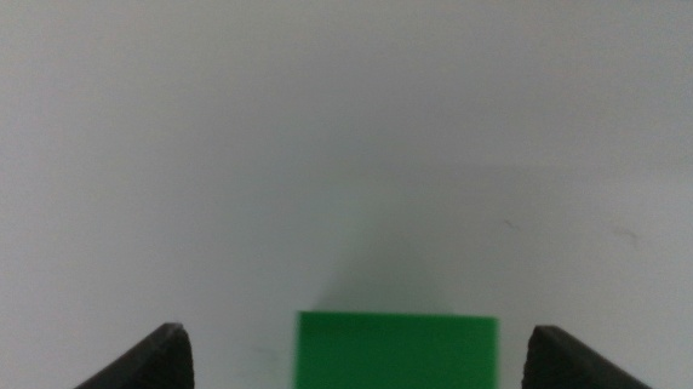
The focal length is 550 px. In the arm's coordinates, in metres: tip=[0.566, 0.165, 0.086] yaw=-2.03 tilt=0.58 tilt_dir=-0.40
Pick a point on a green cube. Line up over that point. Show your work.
Green cube: at (396, 372)
Going straight down, the gripper lands at: (359, 358)
Error right in the image ≈ 0.009 m
Error up in the image ≈ -0.003 m
Image right, in the arm's axes = (cos(yaw), sin(yaw)) = (cos(-2.03), sin(-2.03)) = (-0.443, -0.896)
Image up, in the arm's axes = (-sin(yaw), cos(yaw)) = (0.896, -0.443)
Move = error right · image right + error up · image up = 0.009 · (-0.443, -0.896) + (-0.003) · (0.896, -0.443) = (-0.007, -0.007) m
Target = tip + move = (0.566, 0.165) + (-0.007, -0.007) = (0.559, 0.158) m
Distance to move = √((-0.007)² + (-0.007)²) = 0.010 m
Lined up before moving (within 0.02 m)? 0.010 < 0.02, so yes
